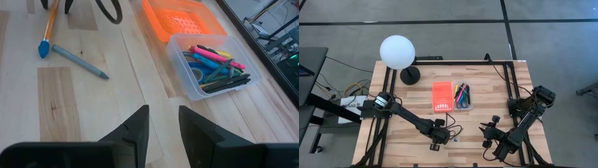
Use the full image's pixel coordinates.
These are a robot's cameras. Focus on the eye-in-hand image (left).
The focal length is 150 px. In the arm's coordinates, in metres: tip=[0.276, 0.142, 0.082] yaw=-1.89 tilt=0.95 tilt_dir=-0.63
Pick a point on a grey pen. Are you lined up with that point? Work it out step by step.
Grey pen: pixel (80, 60)
Where the gripper would land if it went straight down: (124, 137)
Gap right in the image ≈ -0.076 m
Gap up in the image ≈ 0.099 m
Image right, in the arm's axes = (cos(yaw), sin(yaw)) = (cos(-1.89), sin(-1.89)) = (-0.314, -0.949)
Image up, in the arm's axes = (-sin(yaw), cos(yaw)) = (0.949, -0.314)
Move = gap right · image right + gap up · image up = -0.076 · (-0.314, -0.949) + 0.099 · (0.949, -0.314) = (0.118, 0.041) m
New position = tip + move = (0.276, 0.142) + (0.118, 0.041) = (0.394, 0.183) m
Distance to move = √(0.118² + 0.041²) = 0.125 m
Lined up (within 0.02 m)? 0.125 ≥ 0.02, so no
